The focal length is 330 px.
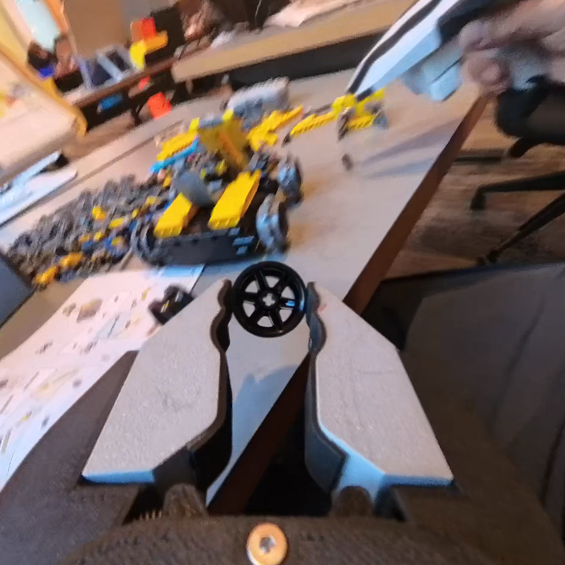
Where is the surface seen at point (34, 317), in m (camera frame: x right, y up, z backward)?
(-0.218, -0.032, -0.279)

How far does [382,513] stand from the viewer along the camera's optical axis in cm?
6.2

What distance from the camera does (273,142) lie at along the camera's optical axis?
1.528ft

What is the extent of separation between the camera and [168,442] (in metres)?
0.07

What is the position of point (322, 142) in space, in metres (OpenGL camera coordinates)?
(0.046, 0.165, -0.421)

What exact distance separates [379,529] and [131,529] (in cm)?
3.9

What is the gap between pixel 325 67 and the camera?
2.432 feet

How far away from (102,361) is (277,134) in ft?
1.33

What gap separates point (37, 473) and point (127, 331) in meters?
0.18

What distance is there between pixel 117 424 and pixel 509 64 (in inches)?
14.64

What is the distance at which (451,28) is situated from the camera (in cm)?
25.6

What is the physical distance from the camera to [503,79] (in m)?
0.30

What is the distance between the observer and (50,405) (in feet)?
0.57

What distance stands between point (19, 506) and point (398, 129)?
431 millimetres

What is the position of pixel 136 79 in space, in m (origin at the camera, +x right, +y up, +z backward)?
(-0.789, 1.066, -1.855)

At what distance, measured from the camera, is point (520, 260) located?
111.9 centimetres

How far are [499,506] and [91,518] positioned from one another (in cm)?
7.1

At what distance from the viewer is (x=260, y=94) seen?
0.58 metres
